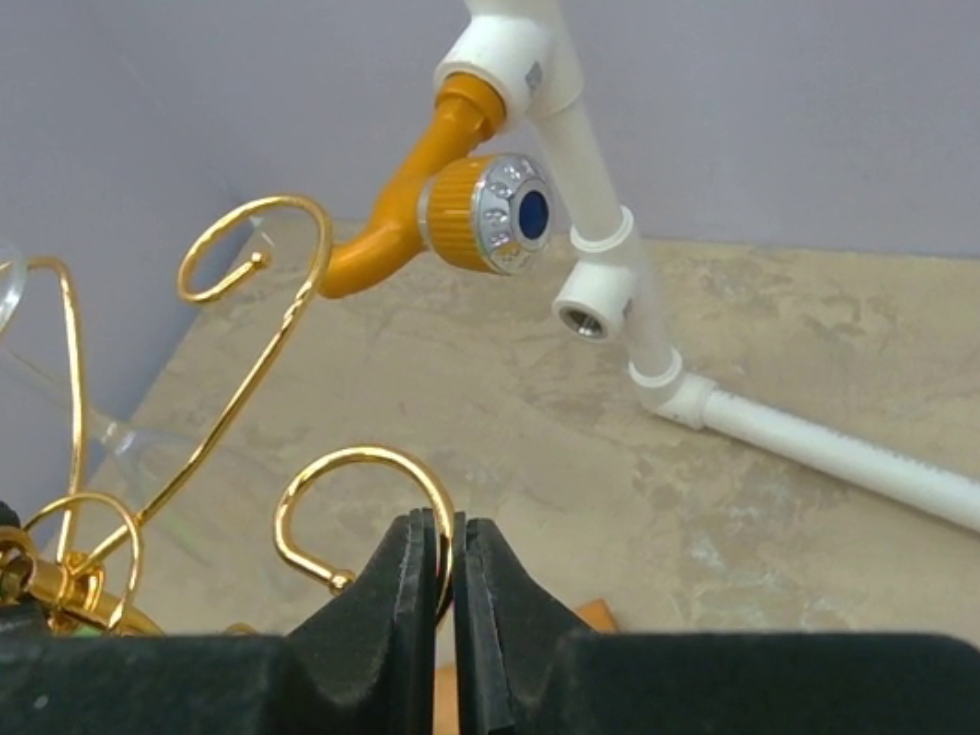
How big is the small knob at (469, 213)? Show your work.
Real size ≈ 4.2 cm
Edge pixels: (419, 213), (549, 213)
Size in pixels = 549 − 419 = 130 px
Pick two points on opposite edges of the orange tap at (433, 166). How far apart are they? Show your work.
Real size ≈ 9.4 cm
Edge pixels: (350, 293), (487, 85)
Size in pixels = √((487 − 350)² + (293 − 85)²) = 249 px
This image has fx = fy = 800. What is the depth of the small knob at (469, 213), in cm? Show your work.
Depth = focal length × real size / size in pixels = 800 × 4.2 / 130 = 25.8 cm
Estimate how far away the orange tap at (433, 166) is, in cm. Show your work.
Depth = focal length × real size / size in pixels = 800 × 9.4 / 249 = 30.2 cm
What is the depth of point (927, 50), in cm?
42.2
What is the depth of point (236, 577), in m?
0.594
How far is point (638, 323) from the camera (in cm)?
44.7
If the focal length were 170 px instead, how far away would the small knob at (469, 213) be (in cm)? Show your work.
Depth = focal length × real size / size in pixels = 170 × 4.2 / 130 = 5.5 cm
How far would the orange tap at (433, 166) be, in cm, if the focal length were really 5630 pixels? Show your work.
Depth = focal length × real size / size in pixels = 5630 × 9.4 / 249 = 212.5 cm
